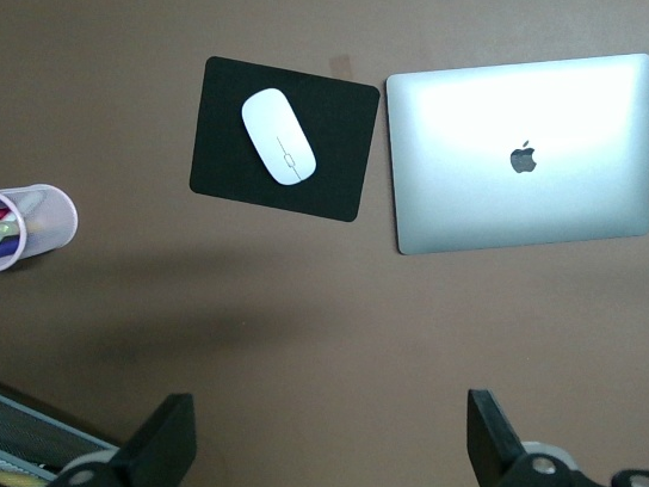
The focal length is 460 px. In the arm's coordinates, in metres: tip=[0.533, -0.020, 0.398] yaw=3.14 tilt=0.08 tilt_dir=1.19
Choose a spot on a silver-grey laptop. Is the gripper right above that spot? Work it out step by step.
Silver-grey laptop: pixel (514, 155)
Spot straight below the gripper: (364, 224)
Gap right in the image ≈ 0.177 m
Gap up in the image ≈ 0.079 m
Image right, in the arm's axes = (cos(yaw), sin(yaw)) = (cos(3.14), sin(3.14)) = (-1.000, 0.002)
Image up, in the arm's axes = (-sin(yaw), cos(yaw)) = (-0.002, -1.000)
Move = gap right × image right + gap up × image up = 0.177 × (-1.000, 0.002) + 0.079 × (-0.002, -1.000) = (-0.177, -0.079) m
Goal = tip + move = (0.533, -0.020) + (-0.177, -0.079) = (0.356, -0.099) m
Distance to move = √((-0.177)² + (-0.079)²) = 0.194 m
Lined up (within 0.02 m)? 0.194 ≥ 0.02, so no
